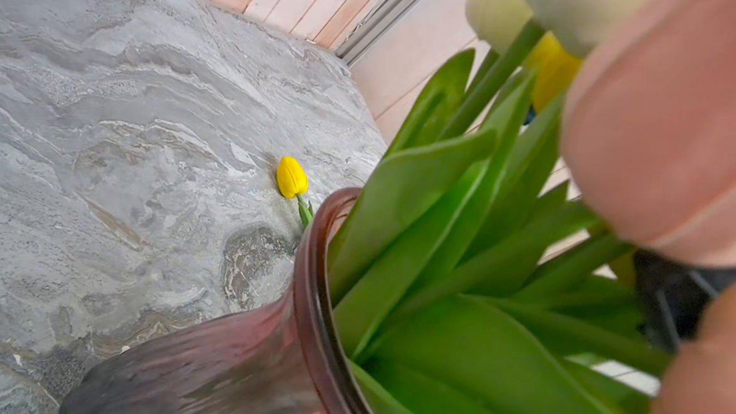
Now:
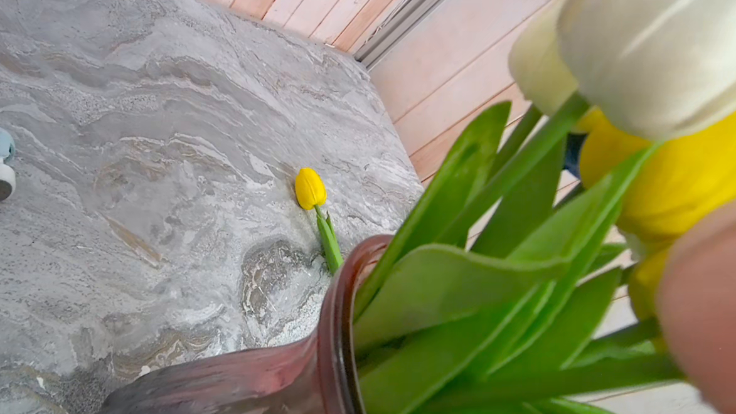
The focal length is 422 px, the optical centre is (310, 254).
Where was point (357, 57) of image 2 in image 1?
[338, 53]
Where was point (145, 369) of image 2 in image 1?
[125, 348]
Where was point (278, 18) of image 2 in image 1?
[259, 12]
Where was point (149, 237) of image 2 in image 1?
[129, 220]
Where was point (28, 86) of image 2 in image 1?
[4, 66]
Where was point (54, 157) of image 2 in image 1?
[31, 138]
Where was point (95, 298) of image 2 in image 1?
[73, 277]
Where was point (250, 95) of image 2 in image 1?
[231, 85]
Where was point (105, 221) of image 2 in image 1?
[84, 203]
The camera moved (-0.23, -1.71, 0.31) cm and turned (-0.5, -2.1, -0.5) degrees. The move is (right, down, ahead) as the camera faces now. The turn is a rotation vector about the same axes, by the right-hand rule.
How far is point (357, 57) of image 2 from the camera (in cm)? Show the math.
Match in image 1: (338, 53)
Lens distortion: small, but non-square pixels can throw off triangulation
Depth ≈ 80.3 cm
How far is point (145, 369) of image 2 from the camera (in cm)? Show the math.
Match in image 1: (125, 348)
Lens distortion: small, but non-square pixels can throw off triangulation
Depth ≈ 29.0 cm
